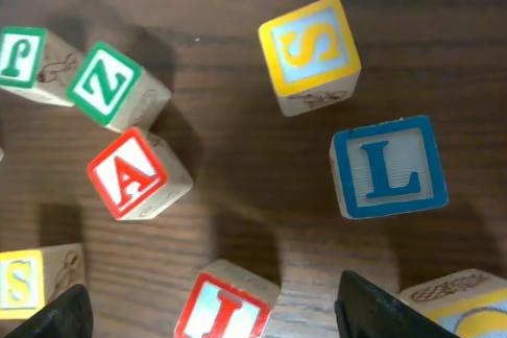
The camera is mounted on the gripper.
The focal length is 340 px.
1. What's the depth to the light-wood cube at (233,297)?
0.12m.
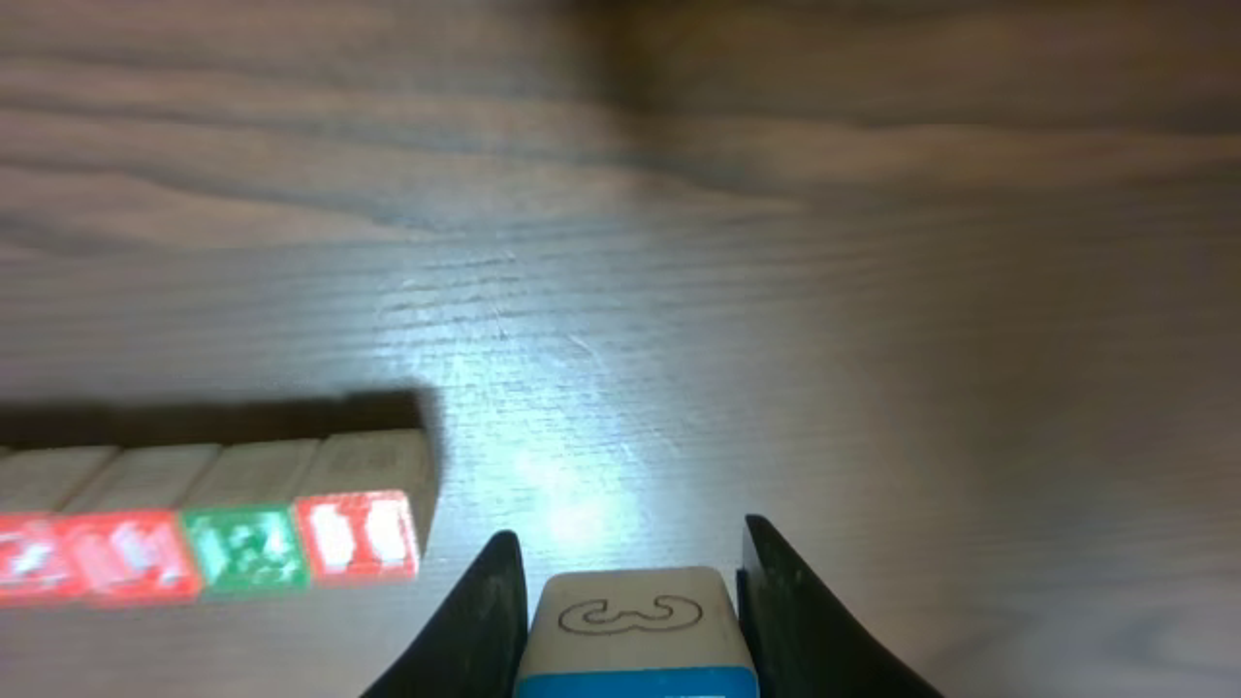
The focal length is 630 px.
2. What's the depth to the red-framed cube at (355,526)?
0.17m.
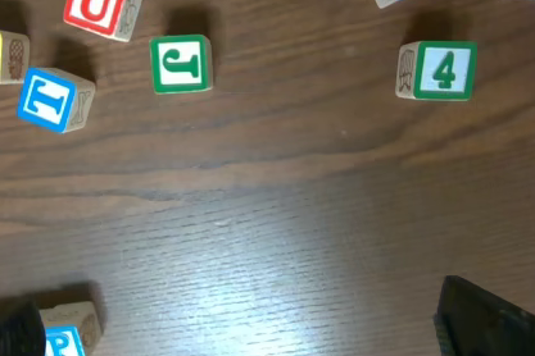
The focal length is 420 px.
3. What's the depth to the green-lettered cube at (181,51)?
0.23m.
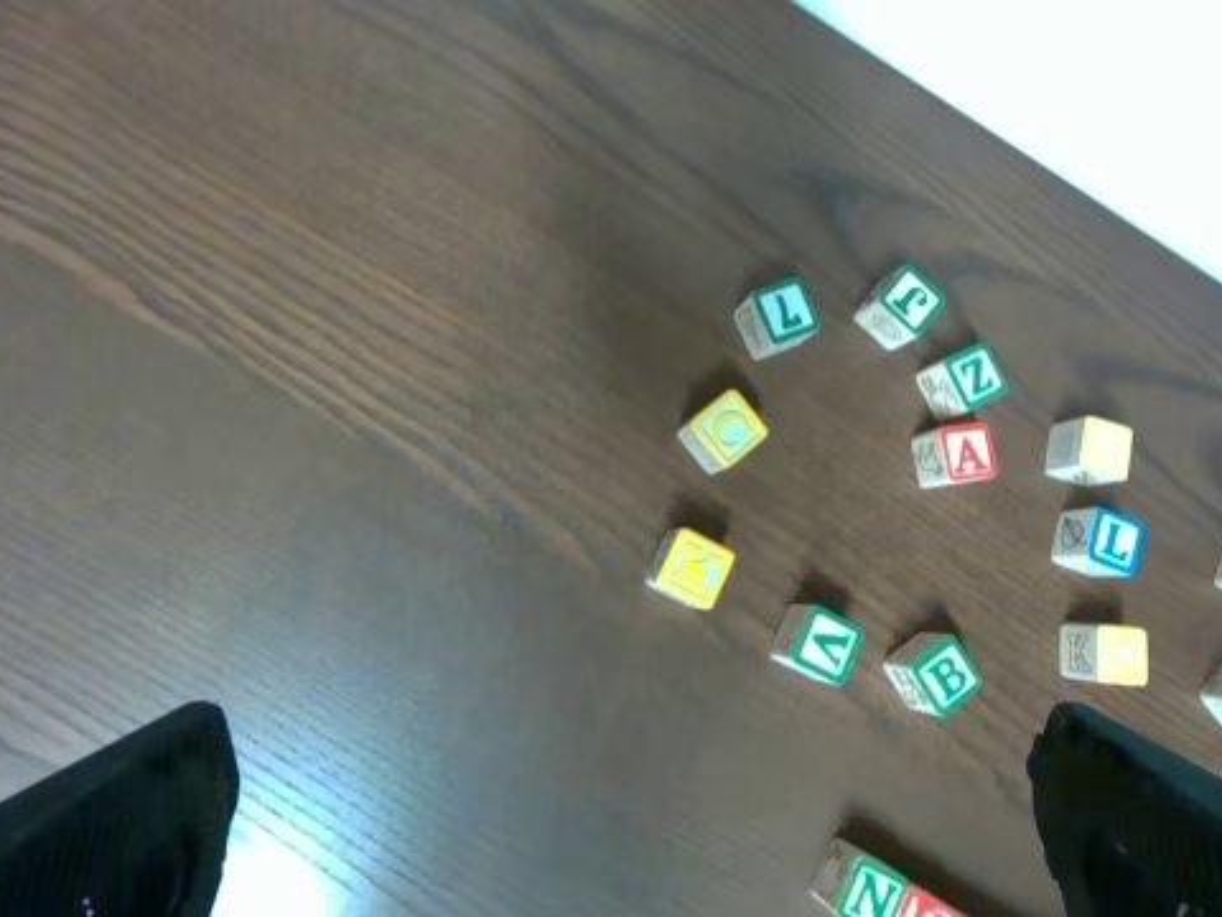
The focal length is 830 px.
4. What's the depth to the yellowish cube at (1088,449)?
0.45m.
